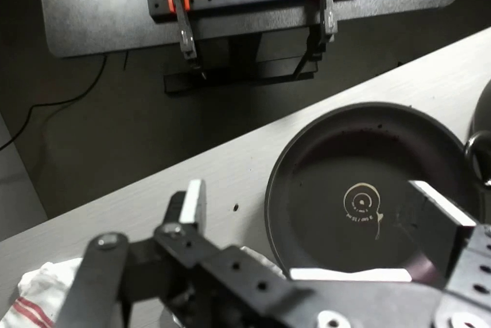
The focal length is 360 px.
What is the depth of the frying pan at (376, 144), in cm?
49.9
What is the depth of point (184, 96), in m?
1.438
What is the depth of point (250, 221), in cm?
56.9
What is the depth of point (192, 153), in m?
1.440
